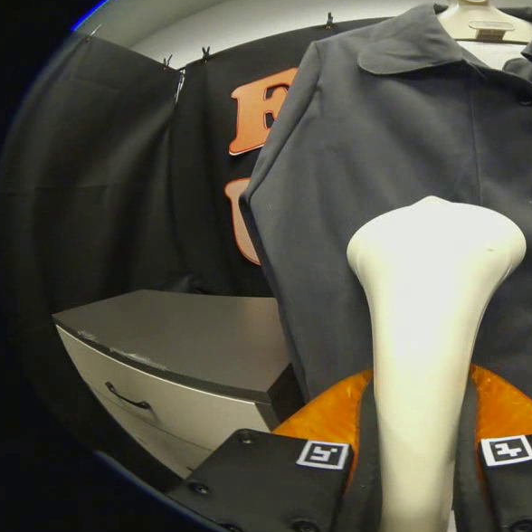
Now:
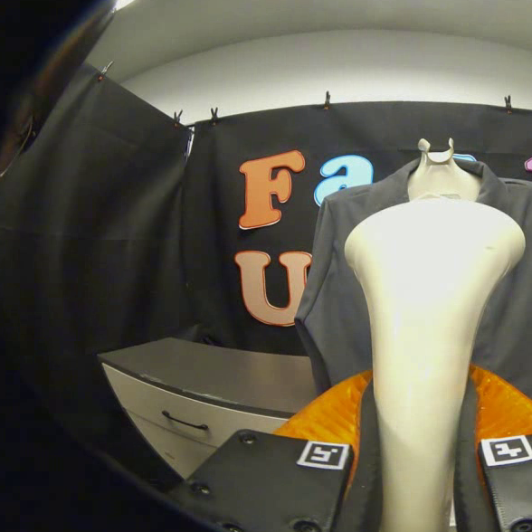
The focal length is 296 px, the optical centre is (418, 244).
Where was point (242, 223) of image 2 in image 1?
[232, 149]
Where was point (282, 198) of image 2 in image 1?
[278, 115]
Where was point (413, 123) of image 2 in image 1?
hidden
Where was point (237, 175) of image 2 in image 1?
[229, 103]
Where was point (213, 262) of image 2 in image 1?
[203, 200]
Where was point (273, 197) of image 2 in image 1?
[268, 116]
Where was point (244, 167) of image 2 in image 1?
[236, 92]
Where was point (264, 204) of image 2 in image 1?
[258, 125]
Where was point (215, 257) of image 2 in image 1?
[205, 194]
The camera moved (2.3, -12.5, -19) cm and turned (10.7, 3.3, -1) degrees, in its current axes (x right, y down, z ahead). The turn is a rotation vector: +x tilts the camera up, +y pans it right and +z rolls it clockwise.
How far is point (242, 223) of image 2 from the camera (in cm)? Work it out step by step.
Match in image 1: (232, 149)
Lens distortion: too large to triangulate
Depth by eye ≈ 104.0 cm
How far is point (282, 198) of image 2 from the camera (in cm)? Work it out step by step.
Match in image 1: (278, 115)
Lens distortion: too large to triangulate
Depth by eye ≈ 107.0 cm
